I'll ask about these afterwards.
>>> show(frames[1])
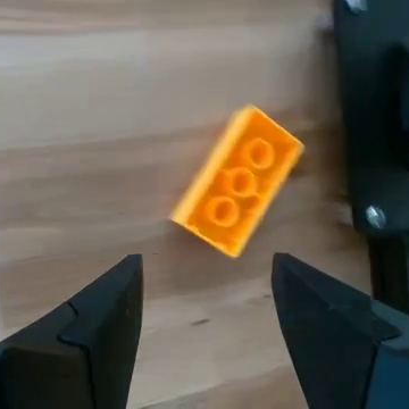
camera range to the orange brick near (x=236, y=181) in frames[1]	17.3 cm
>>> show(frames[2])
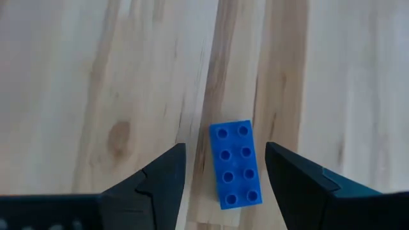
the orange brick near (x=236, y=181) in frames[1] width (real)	3.6 cm
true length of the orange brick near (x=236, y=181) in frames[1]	6.4 cm
